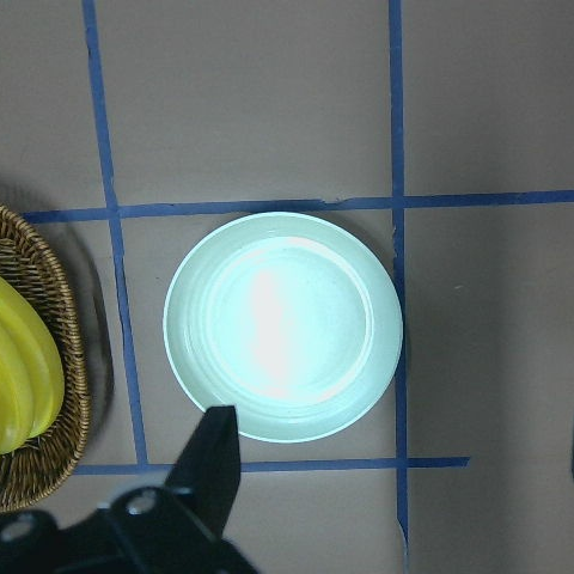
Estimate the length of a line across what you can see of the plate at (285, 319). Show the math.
True size ≈ 20.0 cm
Opposite edges: (181, 263), (385, 389)
Size in pixels = sqrt((385 - 181)^2 + (389 - 263)^2) = 240 px
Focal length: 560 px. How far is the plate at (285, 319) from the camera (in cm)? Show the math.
Depth = focal length * true size / size in pixels = 560 * 20.0 / 240 = 46.7 cm
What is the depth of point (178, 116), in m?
0.452
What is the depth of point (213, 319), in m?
0.479
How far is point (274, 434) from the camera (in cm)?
49.0
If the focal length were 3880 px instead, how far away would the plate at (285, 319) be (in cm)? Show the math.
Depth = focal length * true size / size in pixels = 3880 * 20.0 / 240 = 323.3 cm
